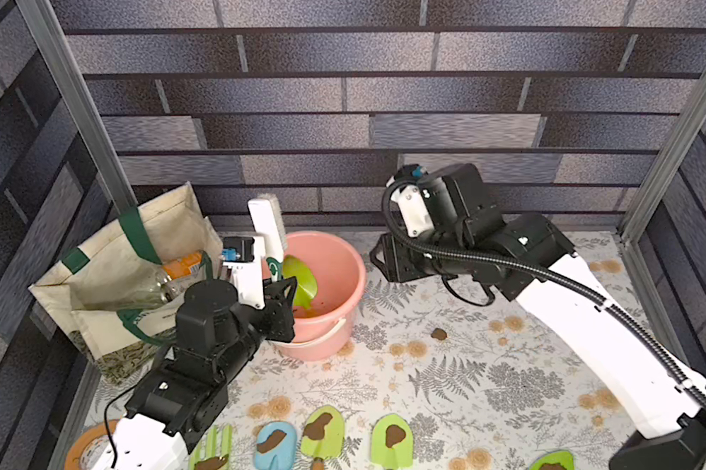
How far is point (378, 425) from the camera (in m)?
0.922
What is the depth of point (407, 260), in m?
0.659
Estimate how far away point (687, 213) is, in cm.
106.7
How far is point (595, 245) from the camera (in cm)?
120.8
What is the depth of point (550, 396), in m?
0.961
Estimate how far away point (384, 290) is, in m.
1.121
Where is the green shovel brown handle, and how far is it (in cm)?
(392, 438), 90.9 cm
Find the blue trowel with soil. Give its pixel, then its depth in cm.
(275, 445), 89.4 cm
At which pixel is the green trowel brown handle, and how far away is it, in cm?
(322, 435), 91.1 cm
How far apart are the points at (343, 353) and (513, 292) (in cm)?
54.3
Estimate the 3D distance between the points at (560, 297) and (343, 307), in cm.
44.5
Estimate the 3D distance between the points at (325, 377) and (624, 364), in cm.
61.3
